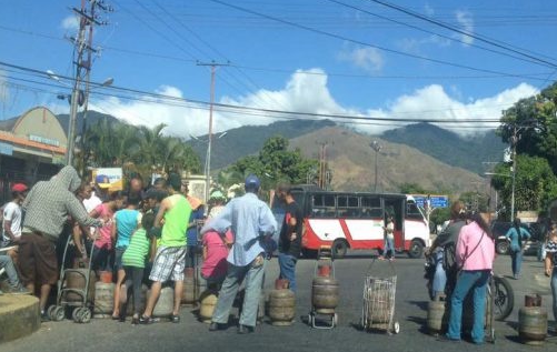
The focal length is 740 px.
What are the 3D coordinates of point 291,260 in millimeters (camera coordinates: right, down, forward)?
(198, 1240, 10885)

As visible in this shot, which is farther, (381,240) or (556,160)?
(556,160)

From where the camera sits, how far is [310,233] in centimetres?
2794

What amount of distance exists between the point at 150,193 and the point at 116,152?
120 ft

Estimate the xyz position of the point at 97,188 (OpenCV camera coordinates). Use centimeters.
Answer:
(-361, 24, 1494)

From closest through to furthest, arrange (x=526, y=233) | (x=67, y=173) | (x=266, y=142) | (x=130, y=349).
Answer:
(x=130, y=349), (x=67, y=173), (x=526, y=233), (x=266, y=142)

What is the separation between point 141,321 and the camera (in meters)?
9.62

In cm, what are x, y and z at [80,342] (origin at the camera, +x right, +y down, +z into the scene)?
(-216, 182, 826)

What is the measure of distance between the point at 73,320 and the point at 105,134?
37.8 meters

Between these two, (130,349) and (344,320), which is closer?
(130,349)

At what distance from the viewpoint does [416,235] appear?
30322 millimetres

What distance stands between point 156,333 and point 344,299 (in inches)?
194

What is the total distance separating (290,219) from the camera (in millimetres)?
10890

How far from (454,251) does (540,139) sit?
56961mm

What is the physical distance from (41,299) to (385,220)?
69.1 feet

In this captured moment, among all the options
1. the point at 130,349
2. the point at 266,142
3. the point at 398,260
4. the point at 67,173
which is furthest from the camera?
the point at 266,142

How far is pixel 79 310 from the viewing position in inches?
374

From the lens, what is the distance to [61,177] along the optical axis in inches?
378

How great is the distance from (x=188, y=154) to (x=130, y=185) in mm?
46911

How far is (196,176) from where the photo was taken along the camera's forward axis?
67.9m

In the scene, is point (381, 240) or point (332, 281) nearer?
point (332, 281)

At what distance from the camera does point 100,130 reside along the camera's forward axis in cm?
4646

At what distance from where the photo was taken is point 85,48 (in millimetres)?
35782
